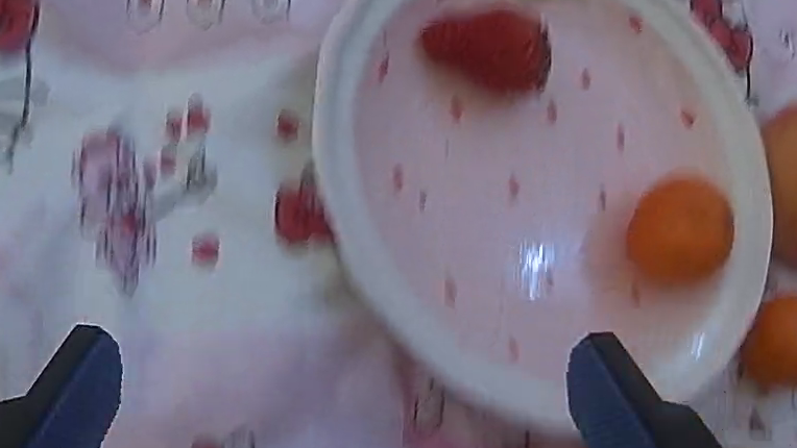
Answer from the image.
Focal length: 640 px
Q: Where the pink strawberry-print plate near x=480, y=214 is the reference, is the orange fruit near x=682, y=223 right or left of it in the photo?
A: right
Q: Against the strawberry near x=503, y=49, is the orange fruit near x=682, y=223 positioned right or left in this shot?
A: right
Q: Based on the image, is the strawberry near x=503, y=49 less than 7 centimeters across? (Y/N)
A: Y
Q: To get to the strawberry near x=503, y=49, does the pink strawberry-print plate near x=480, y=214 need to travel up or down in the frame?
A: up
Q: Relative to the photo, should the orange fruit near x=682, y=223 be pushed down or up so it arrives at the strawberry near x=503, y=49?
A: up
